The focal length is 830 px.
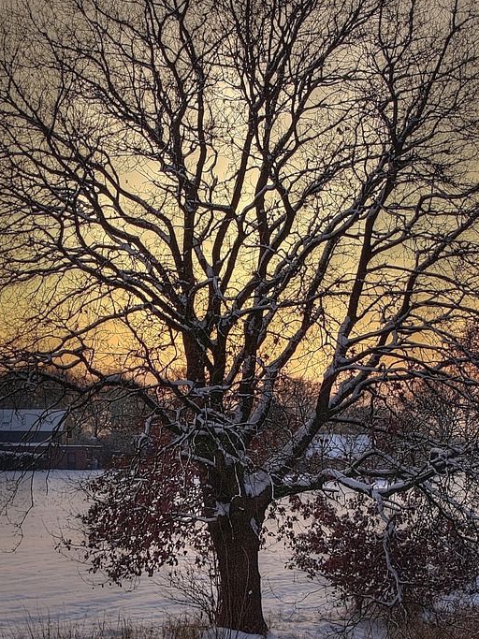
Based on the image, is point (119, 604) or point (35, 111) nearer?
point (35, 111)

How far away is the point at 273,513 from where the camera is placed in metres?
12.4

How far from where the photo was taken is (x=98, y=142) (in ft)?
39.9

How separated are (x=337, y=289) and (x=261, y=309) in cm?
211

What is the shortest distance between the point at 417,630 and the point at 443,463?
12.6 ft

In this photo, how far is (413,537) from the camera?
1344 cm

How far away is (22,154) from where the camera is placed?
39.5 ft

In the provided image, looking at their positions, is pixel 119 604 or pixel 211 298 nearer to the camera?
pixel 211 298

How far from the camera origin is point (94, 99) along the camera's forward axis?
41.3 feet

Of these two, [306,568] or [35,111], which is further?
[306,568]

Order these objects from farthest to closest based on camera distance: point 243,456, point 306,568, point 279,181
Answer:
point 306,568 > point 279,181 > point 243,456

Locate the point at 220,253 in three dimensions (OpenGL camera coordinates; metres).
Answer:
(-0.29, 1.01, -12.62)

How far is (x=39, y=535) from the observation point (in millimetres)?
30211

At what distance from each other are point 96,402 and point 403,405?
200 inches

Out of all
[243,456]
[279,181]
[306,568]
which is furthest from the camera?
[306,568]

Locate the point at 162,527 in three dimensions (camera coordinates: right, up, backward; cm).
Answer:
(-104, -279, -1103)

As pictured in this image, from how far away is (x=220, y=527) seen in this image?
466 inches

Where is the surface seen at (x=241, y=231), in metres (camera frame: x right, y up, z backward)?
(0.03, 1.28, -12.05)

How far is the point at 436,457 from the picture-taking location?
10.8 meters

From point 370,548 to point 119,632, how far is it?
4.18m

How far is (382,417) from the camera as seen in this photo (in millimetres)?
13301

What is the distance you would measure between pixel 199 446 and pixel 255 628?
2.85 m

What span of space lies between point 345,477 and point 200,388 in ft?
7.86
